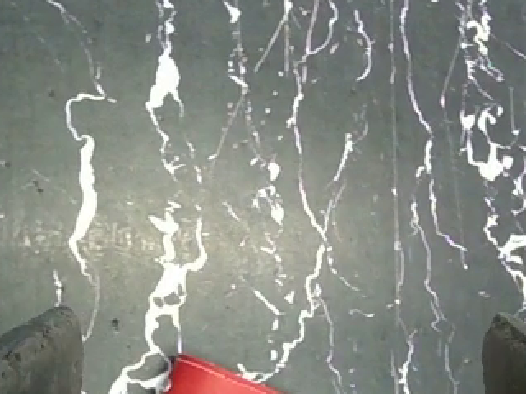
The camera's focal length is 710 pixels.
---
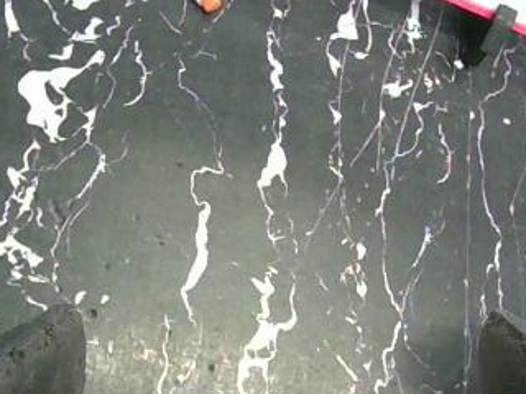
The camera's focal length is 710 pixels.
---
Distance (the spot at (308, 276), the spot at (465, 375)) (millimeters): 108
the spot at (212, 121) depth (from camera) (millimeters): 396
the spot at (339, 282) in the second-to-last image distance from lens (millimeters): 362
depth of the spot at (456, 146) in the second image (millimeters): 444
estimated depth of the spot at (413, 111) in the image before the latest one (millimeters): 395
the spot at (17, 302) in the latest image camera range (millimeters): 334
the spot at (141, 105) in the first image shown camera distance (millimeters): 343
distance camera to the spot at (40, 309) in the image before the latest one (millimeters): 311
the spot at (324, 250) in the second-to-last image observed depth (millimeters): 362
